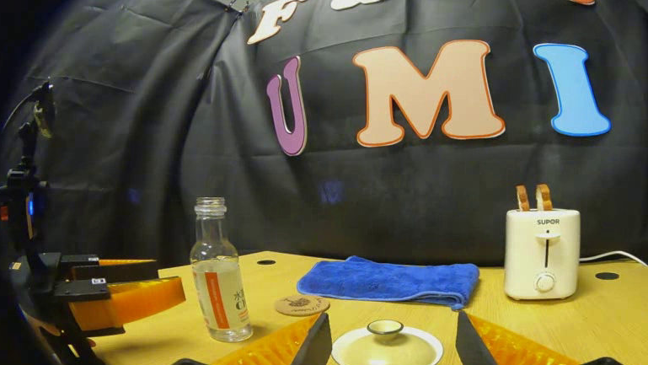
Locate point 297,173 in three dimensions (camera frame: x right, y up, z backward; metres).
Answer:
(-0.091, 0.035, -0.900)

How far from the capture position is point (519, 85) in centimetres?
52.3

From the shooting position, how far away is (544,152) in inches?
19.08

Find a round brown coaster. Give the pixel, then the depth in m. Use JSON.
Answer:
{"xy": [301, 306], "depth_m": 0.421}

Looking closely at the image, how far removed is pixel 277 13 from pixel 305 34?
1.347 feet

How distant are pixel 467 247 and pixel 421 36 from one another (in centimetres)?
73.2

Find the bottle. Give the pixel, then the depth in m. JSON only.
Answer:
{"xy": [220, 275], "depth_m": 0.293}

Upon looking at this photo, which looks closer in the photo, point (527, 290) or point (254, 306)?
point (527, 290)

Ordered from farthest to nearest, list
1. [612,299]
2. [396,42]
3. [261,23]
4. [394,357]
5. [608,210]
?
[261,23]
[396,42]
[608,210]
[612,299]
[394,357]

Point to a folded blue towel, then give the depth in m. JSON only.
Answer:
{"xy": [388, 282], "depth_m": 0.472}

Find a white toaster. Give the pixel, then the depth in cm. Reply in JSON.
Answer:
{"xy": [542, 251], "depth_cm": 30.3}

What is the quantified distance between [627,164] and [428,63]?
0.636 m

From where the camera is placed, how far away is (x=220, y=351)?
258 mm

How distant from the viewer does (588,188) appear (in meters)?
0.406

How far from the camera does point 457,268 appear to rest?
48.4cm

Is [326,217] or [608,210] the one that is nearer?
[608,210]

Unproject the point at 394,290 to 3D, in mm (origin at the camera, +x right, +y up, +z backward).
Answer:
(121, -225, -444)

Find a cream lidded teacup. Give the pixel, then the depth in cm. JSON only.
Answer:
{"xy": [387, 355], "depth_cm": 15.7}

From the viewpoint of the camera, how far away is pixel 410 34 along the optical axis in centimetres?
71.4

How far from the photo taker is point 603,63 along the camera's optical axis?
1.171ft

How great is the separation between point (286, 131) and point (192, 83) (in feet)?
2.476

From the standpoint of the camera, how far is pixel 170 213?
1.159 meters
